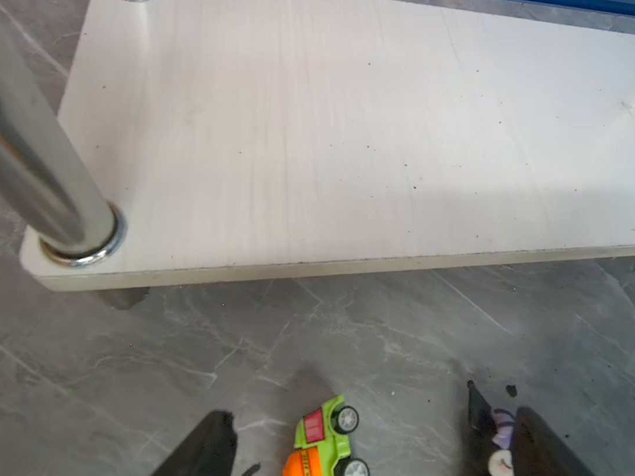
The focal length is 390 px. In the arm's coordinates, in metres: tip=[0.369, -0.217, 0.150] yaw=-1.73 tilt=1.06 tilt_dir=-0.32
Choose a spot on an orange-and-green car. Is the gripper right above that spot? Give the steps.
Orange-and-green car: pixel (325, 475)
Where the gripper would land: (306, 455)
Gap right in the picture ≈ 0.010 m
Gap up in the picture ≈ -0.007 m
Picture right, in the arm's axes = (cos(yaw), sin(yaw)) = (cos(-1.73), sin(-1.73)) = (-0.159, -0.987)
Picture up, in the arm's axes = (-sin(yaw), cos(yaw)) = (0.987, -0.159)
Move = gap right × picture right + gap up × picture up = 0.010 × (-0.159, -0.987) + (-0.007) × (0.987, -0.159) = (-0.008, -0.009) m
New position = tip + move = (0.369, -0.217) + (-0.008, -0.009) = (0.361, -0.226) m
Distance to move = √((-0.008)² + (-0.009)²) = 0.012 m
Lined up (within 0.02 m)? 0.012 < 0.02, so yes
